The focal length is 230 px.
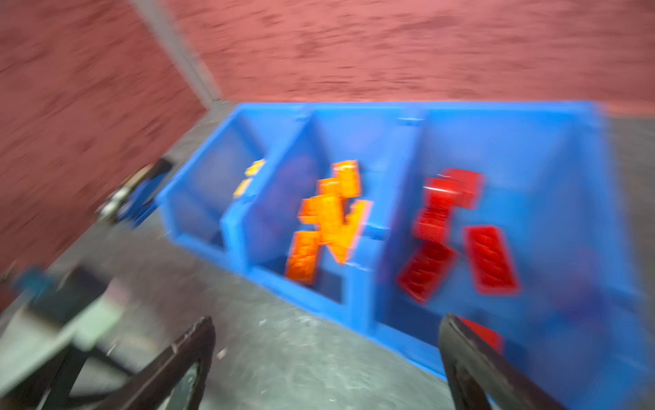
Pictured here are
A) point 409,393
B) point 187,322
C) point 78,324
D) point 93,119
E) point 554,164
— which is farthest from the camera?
point 93,119

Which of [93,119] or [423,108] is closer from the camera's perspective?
[423,108]

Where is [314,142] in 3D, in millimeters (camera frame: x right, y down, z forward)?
(-14, -81, 353)

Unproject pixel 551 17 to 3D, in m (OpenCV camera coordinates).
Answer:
(0.291, -0.217, 0.292)

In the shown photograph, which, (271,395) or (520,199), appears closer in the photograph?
(271,395)

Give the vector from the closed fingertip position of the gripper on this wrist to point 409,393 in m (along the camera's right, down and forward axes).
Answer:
(0.082, 0.120, 0.120)

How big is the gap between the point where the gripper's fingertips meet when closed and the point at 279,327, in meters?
0.220

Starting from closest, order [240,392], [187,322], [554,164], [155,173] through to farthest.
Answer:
[554,164] < [240,392] < [187,322] < [155,173]

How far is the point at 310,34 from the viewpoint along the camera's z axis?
0.462m

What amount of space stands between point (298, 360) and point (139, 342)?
0.813 feet

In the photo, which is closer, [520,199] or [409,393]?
[409,393]

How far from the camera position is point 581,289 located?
15.6 cm

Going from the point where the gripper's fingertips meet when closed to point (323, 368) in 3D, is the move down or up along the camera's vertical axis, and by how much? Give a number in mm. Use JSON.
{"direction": "down", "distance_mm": 119}

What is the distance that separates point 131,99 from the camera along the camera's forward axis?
1.992ft

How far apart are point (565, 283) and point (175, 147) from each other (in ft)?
2.584

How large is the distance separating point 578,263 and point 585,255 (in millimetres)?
10

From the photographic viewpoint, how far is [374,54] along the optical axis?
432 millimetres

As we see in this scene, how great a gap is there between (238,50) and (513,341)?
28.49 inches

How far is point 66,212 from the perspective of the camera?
21.39 inches

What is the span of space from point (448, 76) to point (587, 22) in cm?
16.0

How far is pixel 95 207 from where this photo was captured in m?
0.586

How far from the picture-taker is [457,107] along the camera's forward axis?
0.819ft

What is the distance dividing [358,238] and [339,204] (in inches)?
5.06

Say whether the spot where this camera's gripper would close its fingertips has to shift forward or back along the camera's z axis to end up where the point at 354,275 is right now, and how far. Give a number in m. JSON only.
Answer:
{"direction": "forward", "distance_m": 0.091}

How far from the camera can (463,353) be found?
0.256ft

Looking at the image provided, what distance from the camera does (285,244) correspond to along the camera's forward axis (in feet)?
1.075

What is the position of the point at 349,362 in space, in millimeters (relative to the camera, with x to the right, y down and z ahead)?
(28, 161, 242)
